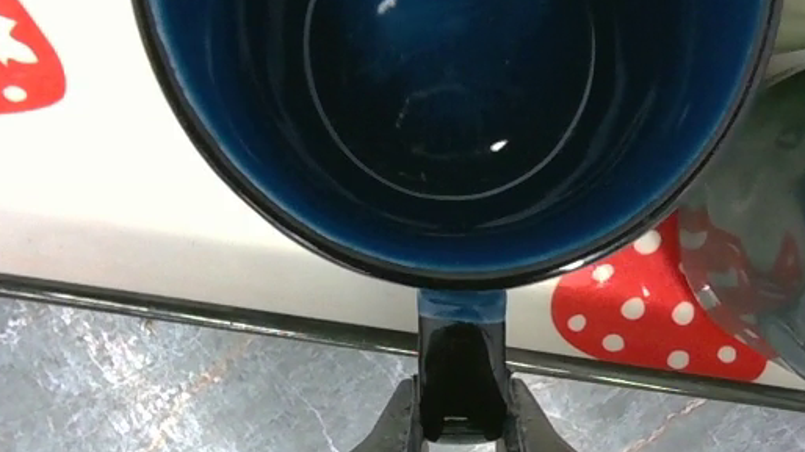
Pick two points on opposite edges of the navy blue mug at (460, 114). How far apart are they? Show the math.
Physical span ≈ 7.5 cm
Endpoints: (177, 114), (736, 114)
Span in pixels = 736 - 177 = 559 px
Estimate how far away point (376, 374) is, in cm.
19.6
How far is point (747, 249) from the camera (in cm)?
16.3
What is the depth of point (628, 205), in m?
0.10
